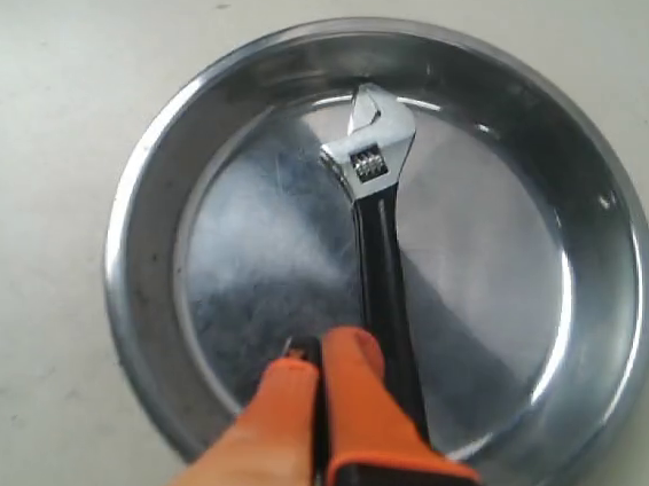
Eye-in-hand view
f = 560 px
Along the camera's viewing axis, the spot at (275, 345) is 0.243 m out.
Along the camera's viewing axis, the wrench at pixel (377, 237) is 0.240 m out.
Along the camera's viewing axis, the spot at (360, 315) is 0.247 m out.
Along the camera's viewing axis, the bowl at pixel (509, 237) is 0.259 m out.
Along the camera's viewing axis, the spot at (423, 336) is 0.246 m out.
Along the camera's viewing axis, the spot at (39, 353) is 0.238 m out.
